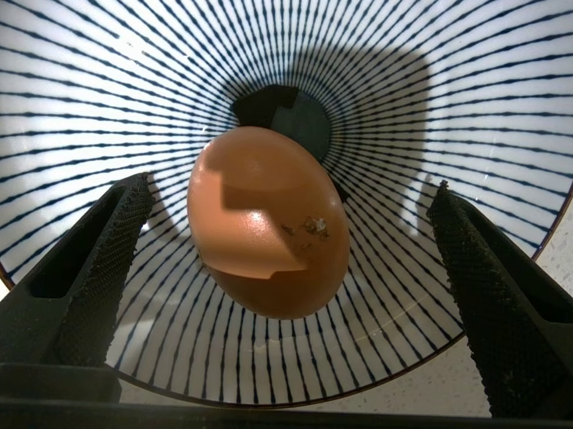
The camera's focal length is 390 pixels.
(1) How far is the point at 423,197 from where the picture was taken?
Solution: Close to 0.15 m.
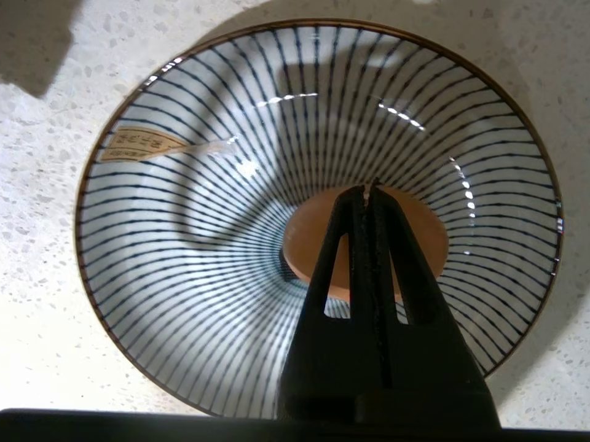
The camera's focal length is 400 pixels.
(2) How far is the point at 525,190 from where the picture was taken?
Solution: Close to 0.14 m.
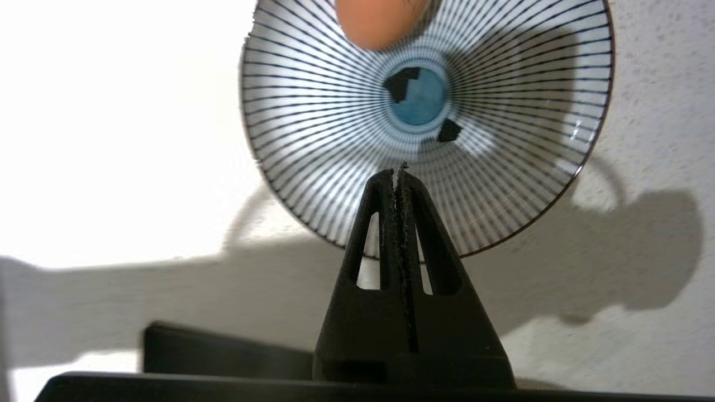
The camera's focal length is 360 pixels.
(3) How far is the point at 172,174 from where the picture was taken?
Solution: Close to 0.22 m.
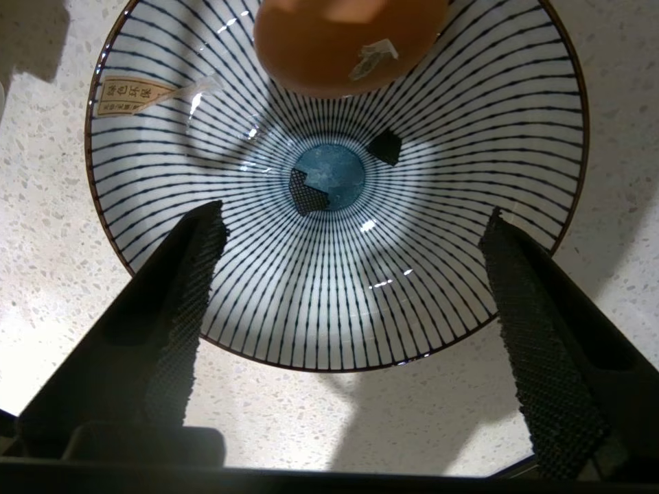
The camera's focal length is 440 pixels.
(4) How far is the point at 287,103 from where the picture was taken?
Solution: Close to 0.17 m.
